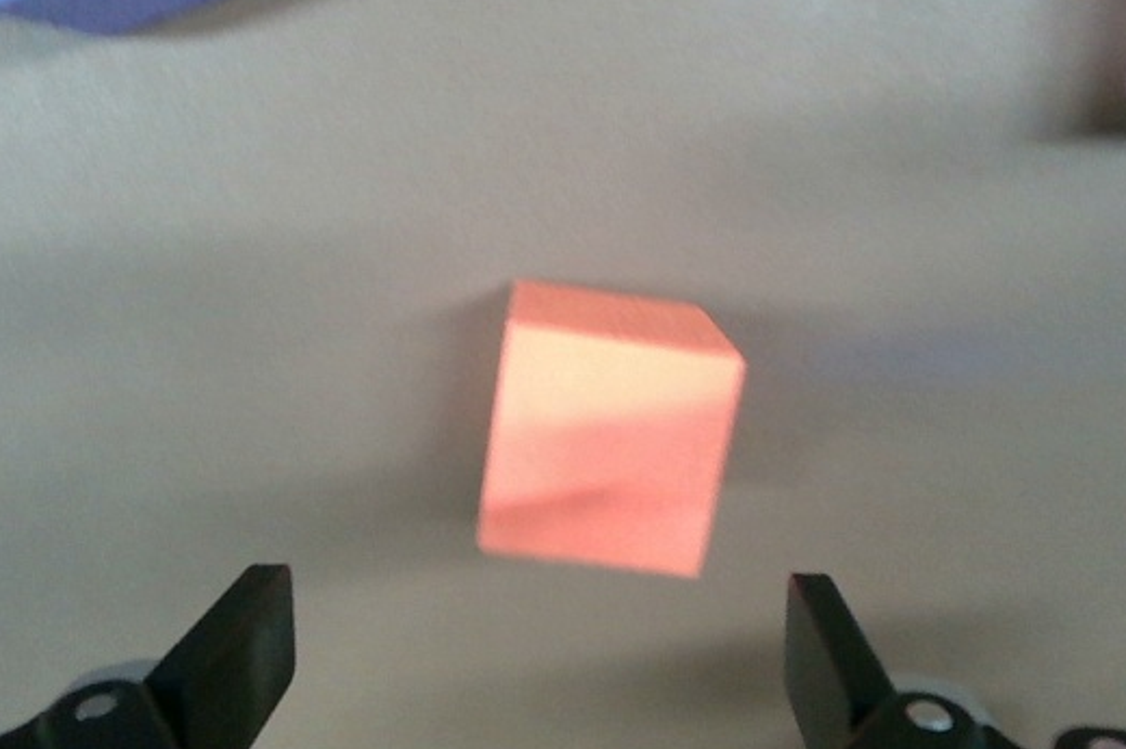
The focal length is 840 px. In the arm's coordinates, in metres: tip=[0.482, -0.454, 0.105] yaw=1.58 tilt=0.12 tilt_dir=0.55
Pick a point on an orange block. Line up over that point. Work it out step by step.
Orange block: pixel (611, 455)
Spot straight below the gripper: (541, 508)
Gap right in the picture ~ 0.018 m
Gap up in the picture ~ 0.014 m
Picture right, in the arm's axes = (cos(yaw), sin(yaw)) = (cos(1.58), sin(1.58)) = (-0.009, 1.000)
Picture up, in the arm's axes = (-sin(yaw), cos(yaw)) = (-1.000, -0.009)
Move = gap right * picture right + gap up * picture up = 0.018 * (-0.009, 1.000) + 0.014 * (-1.000, -0.009) = (-0.014, 0.018) m
Target = tip + move = (0.482, -0.454) + (-0.014, 0.018) = (0.468, -0.436) m
Length of the move = sqrt((-0.014)**2 + 0.018**2) = 0.023 m
Lined up before moving (within 0.02 m)? 0.023 >= 0.02, so no
